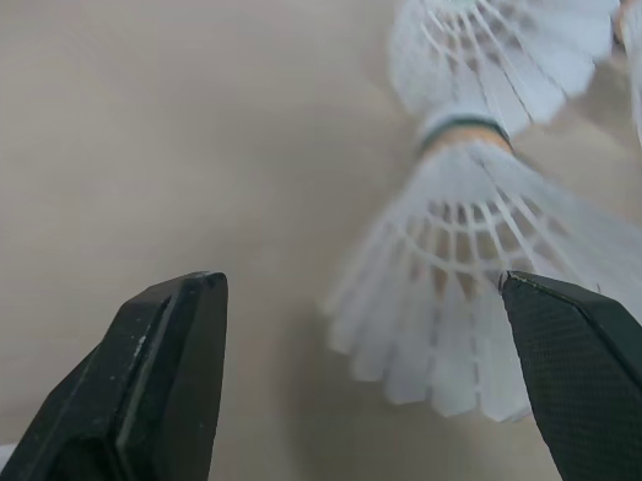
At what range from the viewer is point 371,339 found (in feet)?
0.386

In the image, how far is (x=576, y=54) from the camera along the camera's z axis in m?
0.171

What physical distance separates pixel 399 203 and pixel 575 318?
2.65 inches

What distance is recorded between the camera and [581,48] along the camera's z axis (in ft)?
0.560

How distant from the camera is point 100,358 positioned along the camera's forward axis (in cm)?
6.3

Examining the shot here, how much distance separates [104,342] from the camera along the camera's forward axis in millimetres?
66

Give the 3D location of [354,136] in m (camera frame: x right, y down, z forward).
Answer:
(0.010, -0.033, 0.154)

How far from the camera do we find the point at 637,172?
15.6 cm

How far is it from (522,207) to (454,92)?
0.180 ft

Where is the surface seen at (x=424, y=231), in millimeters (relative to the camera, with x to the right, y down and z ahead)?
(28, -3, 131)

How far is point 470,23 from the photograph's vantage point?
17.2cm

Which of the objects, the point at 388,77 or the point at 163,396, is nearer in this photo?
the point at 163,396

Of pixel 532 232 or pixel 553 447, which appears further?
pixel 532 232

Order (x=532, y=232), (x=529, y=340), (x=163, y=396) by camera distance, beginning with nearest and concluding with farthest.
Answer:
(x=163, y=396) < (x=529, y=340) < (x=532, y=232)

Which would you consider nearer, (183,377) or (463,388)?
(183,377)

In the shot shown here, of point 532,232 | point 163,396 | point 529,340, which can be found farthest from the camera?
point 532,232

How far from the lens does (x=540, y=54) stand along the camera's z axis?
170mm

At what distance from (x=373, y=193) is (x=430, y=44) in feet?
0.221

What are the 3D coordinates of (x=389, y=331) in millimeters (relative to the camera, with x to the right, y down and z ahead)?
(17, 23, 120)

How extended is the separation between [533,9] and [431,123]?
0.203ft

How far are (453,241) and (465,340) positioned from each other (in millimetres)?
27

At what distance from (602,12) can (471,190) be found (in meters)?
0.095

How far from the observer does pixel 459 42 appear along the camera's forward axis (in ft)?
0.562
